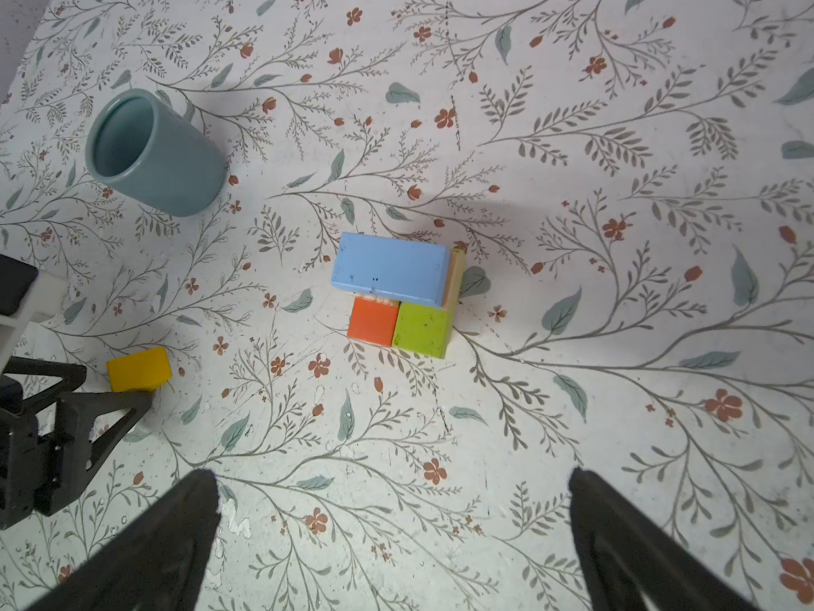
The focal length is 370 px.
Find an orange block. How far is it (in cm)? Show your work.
Location: (372, 320)
Endpoints: (351, 316), (395, 325)
Apparent size = sqrt((395 - 351)^2 + (325 - 316)^2) = 45 px
Actual size: about 2.8 cm
Depth = focal length * actual size / apparent size = 370 * 2.8 / 45 = 23.0 cm
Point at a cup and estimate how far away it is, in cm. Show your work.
Location: (153, 153)
Endpoints: (129, 197), (183, 117)
Apparent size = sqrt((183 - 129)^2 + (197 - 117)^2) = 97 px
Actual size: about 7.3 cm
Depth = focal length * actual size / apparent size = 370 * 7.3 / 97 = 27.8 cm
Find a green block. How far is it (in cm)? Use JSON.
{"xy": [423, 330], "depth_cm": 21.0}
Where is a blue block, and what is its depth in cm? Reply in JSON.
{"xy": [390, 270], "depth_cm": 19.1}
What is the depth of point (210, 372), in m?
0.301
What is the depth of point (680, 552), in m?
0.067
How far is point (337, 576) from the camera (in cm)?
23.7
